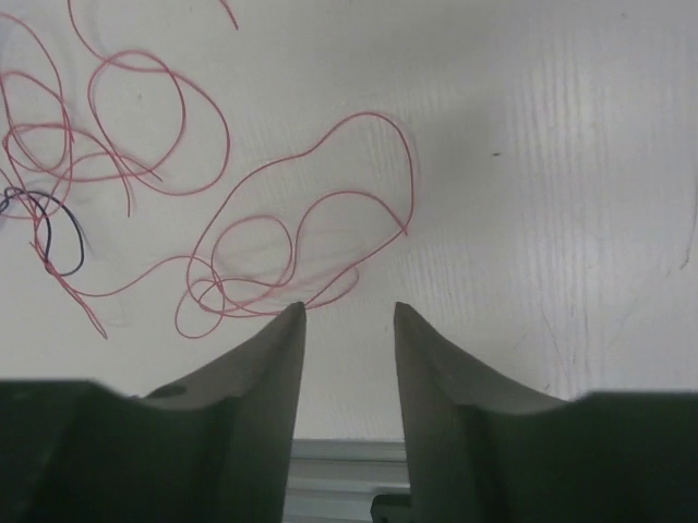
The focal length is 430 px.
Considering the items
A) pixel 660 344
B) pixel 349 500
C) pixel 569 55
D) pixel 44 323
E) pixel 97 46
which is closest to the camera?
pixel 569 55

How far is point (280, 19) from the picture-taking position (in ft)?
0.78

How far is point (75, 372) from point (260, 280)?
0.22m

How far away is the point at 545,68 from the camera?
209 mm

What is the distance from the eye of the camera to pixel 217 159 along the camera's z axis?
272mm

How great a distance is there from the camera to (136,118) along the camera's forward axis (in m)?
0.28

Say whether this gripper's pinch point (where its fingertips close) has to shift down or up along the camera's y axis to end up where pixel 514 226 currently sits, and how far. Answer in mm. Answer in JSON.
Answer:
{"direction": "up", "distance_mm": 36}

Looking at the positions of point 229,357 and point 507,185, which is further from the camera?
point 507,185

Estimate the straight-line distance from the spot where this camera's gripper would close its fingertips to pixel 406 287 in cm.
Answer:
11.6

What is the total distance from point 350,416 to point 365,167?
0.18 meters

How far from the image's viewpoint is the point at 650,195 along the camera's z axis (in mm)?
212

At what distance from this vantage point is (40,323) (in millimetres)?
361

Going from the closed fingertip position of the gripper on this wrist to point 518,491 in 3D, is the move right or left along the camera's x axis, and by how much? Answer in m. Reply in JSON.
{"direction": "right", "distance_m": 0.020}

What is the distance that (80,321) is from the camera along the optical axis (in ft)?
1.14

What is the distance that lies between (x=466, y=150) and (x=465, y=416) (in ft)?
0.63

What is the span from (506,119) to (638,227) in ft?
0.28

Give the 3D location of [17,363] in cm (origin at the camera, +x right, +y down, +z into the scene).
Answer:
(-31.6, 9.8, 38.6)

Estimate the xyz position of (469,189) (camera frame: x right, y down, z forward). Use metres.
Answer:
(0.062, -0.038, 0.231)

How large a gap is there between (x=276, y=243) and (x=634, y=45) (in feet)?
0.71

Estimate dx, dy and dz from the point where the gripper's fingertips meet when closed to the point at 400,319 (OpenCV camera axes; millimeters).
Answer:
(15, 1, -17)

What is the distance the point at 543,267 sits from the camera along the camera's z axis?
23.3 centimetres

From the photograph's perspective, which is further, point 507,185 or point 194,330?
point 194,330

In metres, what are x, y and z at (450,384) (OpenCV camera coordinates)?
(0.017, 0.023, 0.077)

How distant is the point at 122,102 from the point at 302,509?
1.121 feet

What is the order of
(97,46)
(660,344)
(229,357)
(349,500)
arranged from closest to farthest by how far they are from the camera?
1. (229,357)
2. (660,344)
3. (97,46)
4. (349,500)

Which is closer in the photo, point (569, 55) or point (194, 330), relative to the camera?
point (569, 55)

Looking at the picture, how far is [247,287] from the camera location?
29.3 cm
